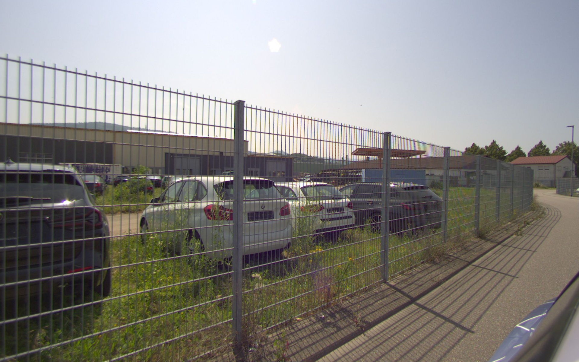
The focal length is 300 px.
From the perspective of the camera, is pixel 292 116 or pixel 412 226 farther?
pixel 412 226

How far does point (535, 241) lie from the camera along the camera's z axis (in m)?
7.36

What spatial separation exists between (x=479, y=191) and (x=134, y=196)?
8.34 metres

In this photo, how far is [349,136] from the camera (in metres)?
3.71

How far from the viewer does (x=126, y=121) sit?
2052 mm

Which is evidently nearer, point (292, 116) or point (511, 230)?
point (292, 116)

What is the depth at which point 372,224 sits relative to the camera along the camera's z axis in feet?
25.7

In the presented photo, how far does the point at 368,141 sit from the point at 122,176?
2932 mm

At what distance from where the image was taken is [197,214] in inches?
197

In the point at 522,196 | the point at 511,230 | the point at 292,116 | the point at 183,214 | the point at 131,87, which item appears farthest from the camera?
the point at 522,196

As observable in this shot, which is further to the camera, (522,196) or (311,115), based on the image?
(522,196)

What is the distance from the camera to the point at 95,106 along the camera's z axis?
1.87 metres

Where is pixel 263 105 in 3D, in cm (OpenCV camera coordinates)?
(-21, -64, 277)

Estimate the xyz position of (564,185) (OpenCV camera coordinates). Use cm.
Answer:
(3492, 95, 3750)

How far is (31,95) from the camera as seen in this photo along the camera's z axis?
167 centimetres

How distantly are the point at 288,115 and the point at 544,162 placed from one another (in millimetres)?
98800

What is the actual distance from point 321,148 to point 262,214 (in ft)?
6.73

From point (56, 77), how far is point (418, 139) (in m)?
4.75

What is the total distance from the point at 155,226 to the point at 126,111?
374 cm

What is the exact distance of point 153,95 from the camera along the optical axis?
6.91 feet

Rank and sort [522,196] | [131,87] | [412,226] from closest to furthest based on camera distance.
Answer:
[131,87] → [412,226] → [522,196]

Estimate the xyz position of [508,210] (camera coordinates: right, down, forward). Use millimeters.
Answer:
(7704, 1082, 10363)

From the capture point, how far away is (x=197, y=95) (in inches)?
92.2
